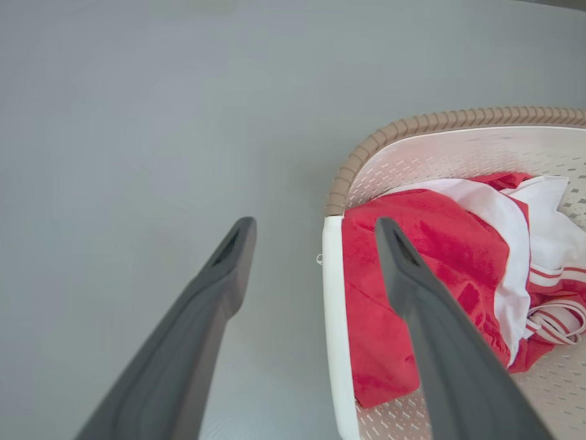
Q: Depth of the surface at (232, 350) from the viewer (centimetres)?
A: 28.1cm
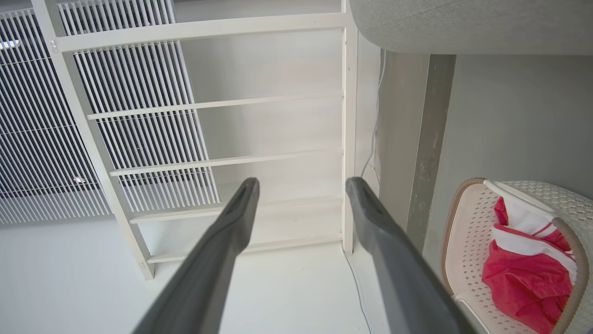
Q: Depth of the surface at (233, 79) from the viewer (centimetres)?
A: 92.0cm
